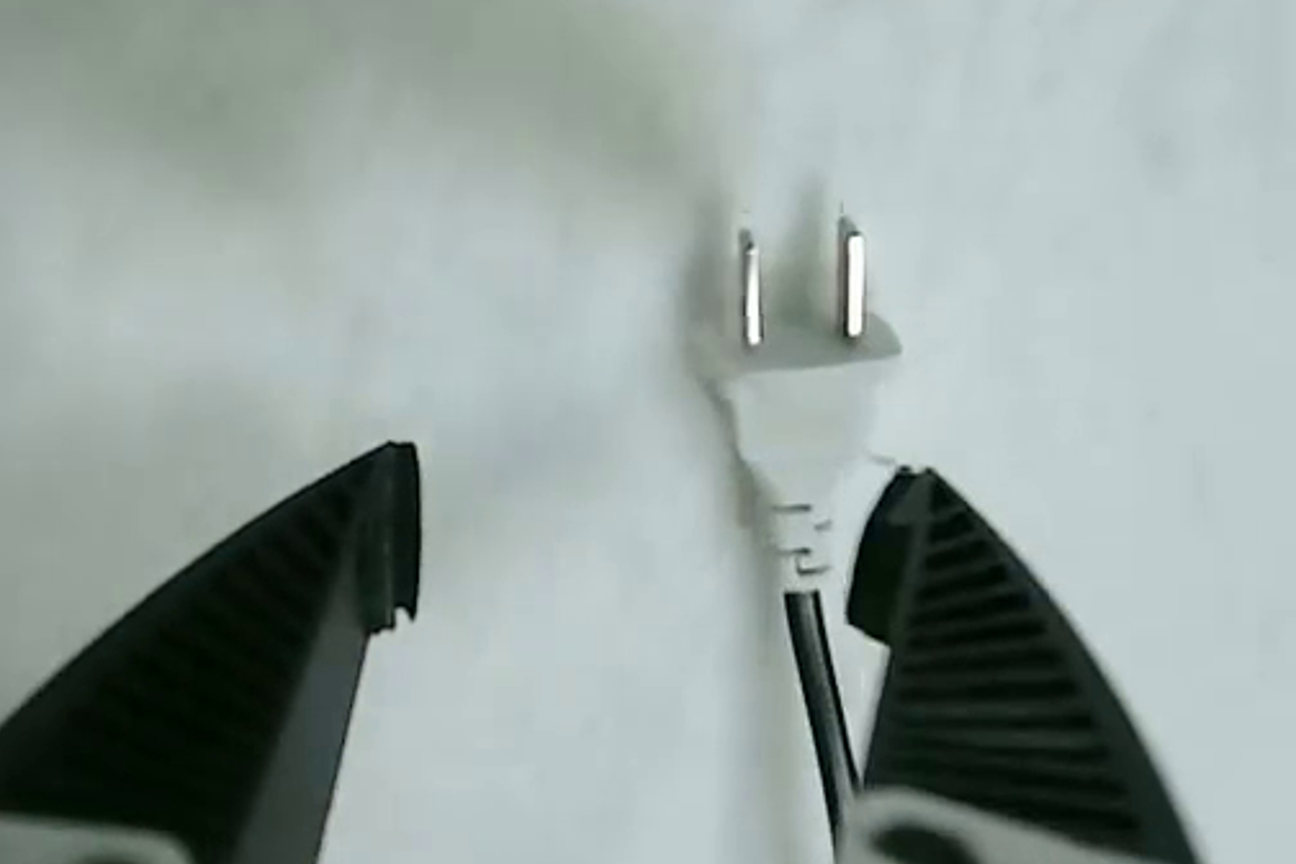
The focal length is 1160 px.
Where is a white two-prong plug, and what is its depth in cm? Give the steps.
Location: (795, 381)
Edges: (734, 423), (887, 370)
Span in pixels = sqrt((887 - 734)**2 + (423 - 370)**2) = 162 px
Real span ~ 2.2 cm
Distance = focal length * real span / span in pixels = 1160 * 2.2 / 162 = 15.8 cm
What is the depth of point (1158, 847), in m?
0.079
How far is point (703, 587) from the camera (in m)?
0.174
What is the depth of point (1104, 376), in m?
0.158
